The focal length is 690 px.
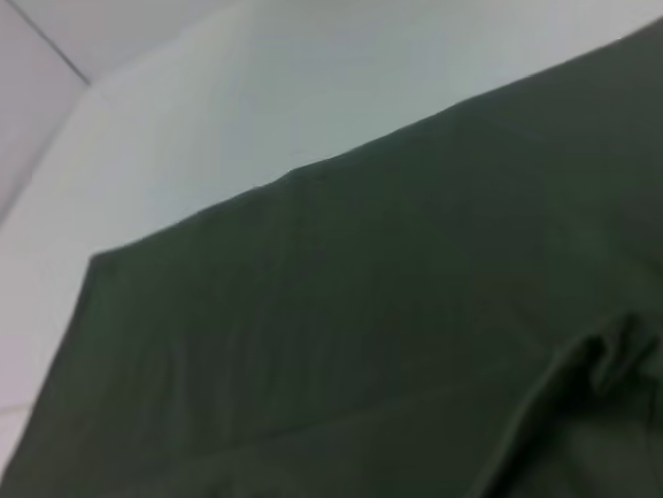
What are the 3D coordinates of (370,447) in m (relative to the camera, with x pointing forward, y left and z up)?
(0.349, -0.019, -0.099)

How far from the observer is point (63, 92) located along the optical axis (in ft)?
3.276

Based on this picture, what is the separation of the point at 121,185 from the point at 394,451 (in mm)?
507

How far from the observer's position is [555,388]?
1.007 ft

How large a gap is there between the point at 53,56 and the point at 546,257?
0.847 metres

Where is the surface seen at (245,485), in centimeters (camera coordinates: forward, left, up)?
(38.1, 4.7, -12.9)

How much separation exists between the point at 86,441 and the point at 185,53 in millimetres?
547

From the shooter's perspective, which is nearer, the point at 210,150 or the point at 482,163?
the point at 482,163

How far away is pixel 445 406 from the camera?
33.9 cm

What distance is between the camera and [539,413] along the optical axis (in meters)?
0.304

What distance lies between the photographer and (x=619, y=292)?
325 mm

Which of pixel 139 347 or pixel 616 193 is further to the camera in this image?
pixel 139 347

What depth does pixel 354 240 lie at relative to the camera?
0.460m

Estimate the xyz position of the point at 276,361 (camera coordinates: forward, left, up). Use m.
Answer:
(0.429, 0.034, -0.069)

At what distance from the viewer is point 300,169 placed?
557mm

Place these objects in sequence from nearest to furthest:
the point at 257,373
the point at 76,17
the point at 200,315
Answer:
the point at 257,373
the point at 200,315
the point at 76,17

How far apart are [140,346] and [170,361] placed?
47 mm

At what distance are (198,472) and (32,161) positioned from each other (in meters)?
0.685

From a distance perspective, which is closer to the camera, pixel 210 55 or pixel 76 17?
pixel 210 55

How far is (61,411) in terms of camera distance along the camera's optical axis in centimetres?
53.5

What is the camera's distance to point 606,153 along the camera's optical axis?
15.15 inches

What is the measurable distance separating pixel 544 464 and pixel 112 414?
1.039 ft

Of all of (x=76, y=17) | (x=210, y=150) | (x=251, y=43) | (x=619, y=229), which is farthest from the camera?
(x=76, y=17)
